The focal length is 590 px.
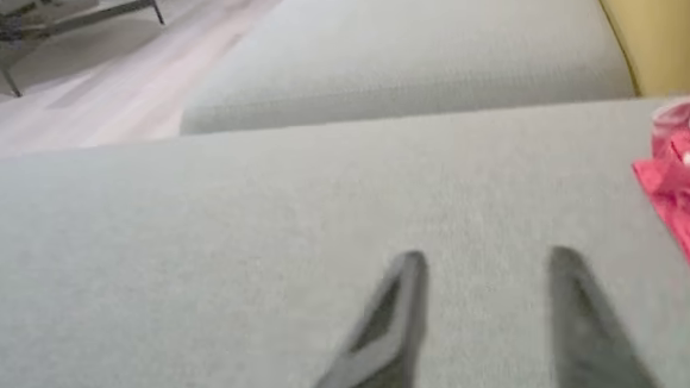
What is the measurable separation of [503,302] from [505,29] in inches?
20.21

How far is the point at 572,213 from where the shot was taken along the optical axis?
1.045ft

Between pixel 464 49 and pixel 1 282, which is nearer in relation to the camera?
pixel 1 282

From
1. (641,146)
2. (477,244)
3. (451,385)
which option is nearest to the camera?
(451,385)

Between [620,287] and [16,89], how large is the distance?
227.3 cm

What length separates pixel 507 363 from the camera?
0.248 m

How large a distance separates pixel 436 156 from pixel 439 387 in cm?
20.5

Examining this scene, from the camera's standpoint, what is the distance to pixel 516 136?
42.2 centimetres

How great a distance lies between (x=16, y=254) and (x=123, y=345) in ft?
0.521

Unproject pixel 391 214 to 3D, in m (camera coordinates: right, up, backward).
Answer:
(0.029, -0.013, -0.362)

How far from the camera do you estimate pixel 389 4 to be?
2.737 feet

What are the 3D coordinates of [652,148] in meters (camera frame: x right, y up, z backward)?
(0.191, 0.030, -0.339)

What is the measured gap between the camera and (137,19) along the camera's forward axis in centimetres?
284.3

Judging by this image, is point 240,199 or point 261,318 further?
point 240,199

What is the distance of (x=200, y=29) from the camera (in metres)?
2.497

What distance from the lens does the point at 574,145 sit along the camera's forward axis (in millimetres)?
386

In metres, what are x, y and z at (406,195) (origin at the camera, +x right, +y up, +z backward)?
(0.039, -0.001, -0.378)

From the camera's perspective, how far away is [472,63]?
26.10 inches

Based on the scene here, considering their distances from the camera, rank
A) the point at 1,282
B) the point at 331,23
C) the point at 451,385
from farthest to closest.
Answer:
the point at 331,23 > the point at 1,282 > the point at 451,385

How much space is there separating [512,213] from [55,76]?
89.43 inches

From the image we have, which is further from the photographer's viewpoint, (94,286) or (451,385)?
(94,286)

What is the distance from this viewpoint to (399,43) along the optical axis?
0.727 m

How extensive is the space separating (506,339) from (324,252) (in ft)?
0.417
